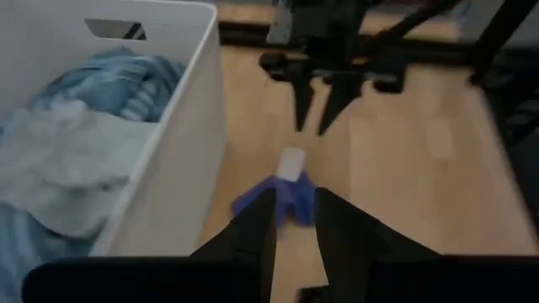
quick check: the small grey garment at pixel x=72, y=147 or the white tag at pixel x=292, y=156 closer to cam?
The small grey garment is the nearer one.

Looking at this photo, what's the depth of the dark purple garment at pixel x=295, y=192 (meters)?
It's roughly 0.381 m from the lens.

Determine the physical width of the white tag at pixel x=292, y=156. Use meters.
I'd estimate 0.036 m.

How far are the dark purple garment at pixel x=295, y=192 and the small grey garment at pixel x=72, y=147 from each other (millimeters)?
I get 260 mm.

